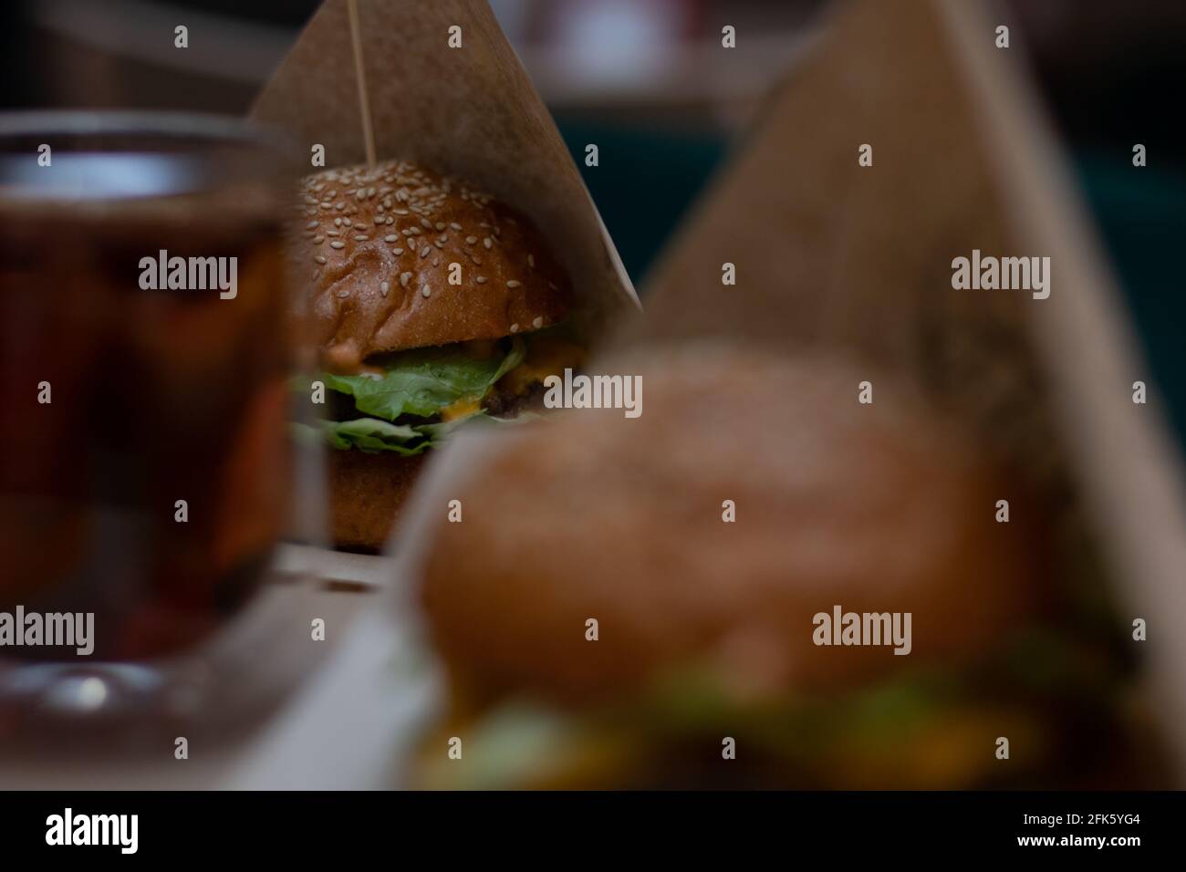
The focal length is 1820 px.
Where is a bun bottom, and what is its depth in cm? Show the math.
Location: (368, 495)
Edges: (343, 548), (390, 452)
Size in the image = √((390 - 343)² + (548 - 452)²) = 107 px
Physical size ≈ 3.1 cm
Distance = focal length × physical size / size in the image = 1820 × 3.1 / 107 = 52.7 cm
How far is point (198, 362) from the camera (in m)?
0.390
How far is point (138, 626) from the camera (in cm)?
39.4
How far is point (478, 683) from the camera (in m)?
0.371
